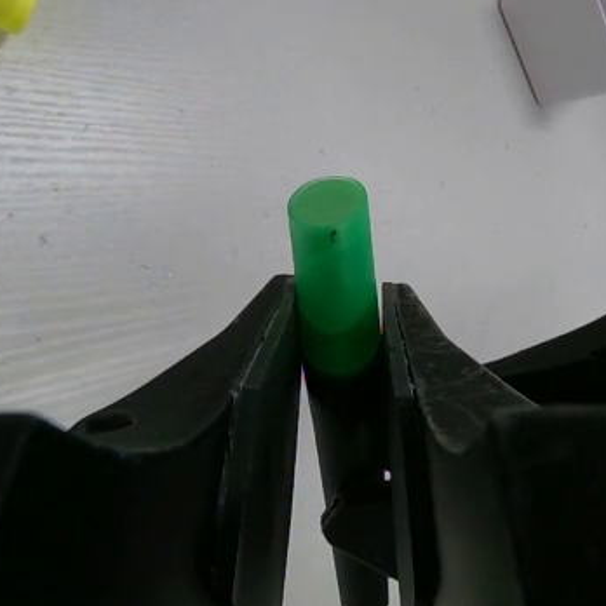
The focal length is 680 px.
### Suppose the green cap at pixel (326, 209) doesn't move. Would the white divided box at pixel (594, 13) have to travel farther from the camera or closer to the camera to reach it?
closer

### Horizontal direction for moving the green cap at pixel (326, 209) to the white divided box at pixel (594, 13)? (left/right)
right

### Is the green cap at pixel (326, 209) too wide for fingers limited to a 3 cm opening? Reply YES or NO.
NO

